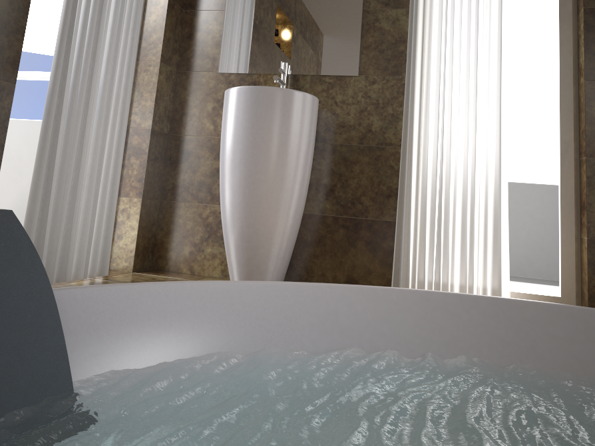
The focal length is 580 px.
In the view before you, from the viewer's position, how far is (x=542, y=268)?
510 cm

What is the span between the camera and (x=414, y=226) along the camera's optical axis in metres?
2.76

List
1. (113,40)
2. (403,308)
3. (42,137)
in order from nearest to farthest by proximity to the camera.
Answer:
(403,308) < (42,137) < (113,40)

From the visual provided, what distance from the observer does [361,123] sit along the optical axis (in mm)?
2856

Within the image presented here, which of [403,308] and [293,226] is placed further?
[293,226]

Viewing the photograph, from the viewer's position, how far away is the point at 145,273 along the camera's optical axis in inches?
116

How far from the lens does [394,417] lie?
0.92 metres

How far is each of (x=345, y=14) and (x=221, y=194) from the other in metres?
1.13

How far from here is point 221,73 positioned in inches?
119

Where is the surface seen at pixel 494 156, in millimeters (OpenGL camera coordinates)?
(907, 305, -2668)

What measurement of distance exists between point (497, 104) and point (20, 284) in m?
2.32

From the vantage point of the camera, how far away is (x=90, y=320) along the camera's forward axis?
1011 mm

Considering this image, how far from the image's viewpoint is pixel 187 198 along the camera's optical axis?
307 cm

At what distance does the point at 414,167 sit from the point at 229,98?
0.94 m

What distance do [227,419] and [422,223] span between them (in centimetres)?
202

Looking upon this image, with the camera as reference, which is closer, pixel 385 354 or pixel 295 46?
pixel 385 354

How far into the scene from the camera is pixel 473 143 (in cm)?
269

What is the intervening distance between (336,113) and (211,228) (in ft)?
2.87

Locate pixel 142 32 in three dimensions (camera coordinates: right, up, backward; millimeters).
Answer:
(-828, 998, -2920)

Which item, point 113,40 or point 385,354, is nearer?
point 385,354

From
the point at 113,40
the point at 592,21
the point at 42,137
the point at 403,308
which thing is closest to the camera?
the point at 403,308

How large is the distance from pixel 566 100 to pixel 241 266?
1723 millimetres

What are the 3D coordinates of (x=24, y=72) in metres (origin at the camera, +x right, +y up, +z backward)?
(-1.46, 0.79, -2.94)
